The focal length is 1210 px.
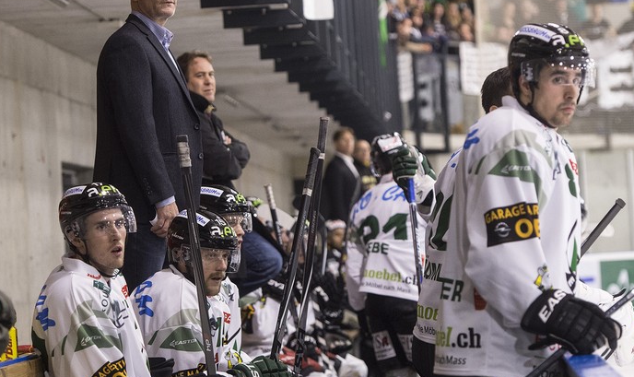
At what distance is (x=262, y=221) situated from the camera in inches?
244

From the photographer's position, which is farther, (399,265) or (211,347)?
(399,265)

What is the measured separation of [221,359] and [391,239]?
2385mm

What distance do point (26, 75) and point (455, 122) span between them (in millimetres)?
10151

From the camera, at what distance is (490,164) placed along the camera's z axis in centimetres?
302

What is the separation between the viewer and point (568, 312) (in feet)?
9.32

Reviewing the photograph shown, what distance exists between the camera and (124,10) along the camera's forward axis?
7692mm

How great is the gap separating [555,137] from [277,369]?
1.28 metres

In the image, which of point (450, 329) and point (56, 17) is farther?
point (56, 17)

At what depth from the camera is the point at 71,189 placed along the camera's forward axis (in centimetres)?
369

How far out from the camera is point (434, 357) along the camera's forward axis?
3.22m

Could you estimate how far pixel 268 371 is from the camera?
3863mm

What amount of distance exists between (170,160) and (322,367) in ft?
7.35

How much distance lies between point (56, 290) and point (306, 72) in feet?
24.1

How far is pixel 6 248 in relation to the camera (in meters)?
7.96

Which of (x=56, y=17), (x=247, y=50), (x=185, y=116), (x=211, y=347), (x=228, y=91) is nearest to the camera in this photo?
(x=211, y=347)

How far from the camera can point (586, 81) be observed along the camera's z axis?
320 cm

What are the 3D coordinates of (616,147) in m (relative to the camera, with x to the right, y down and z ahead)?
(4.71, -0.64, 18.99)

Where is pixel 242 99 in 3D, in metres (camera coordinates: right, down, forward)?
(-0.77, -0.93, 12.58)

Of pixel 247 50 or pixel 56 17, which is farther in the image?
pixel 247 50

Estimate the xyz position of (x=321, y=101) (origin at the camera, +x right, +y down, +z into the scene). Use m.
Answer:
(0.04, -0.92, 12.92)

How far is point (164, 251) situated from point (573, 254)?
5.87ft

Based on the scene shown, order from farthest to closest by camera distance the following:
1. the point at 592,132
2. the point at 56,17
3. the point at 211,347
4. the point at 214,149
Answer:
the point at 592,132 → the point at 56,17 → the point at 214,149 → the point at 211,347
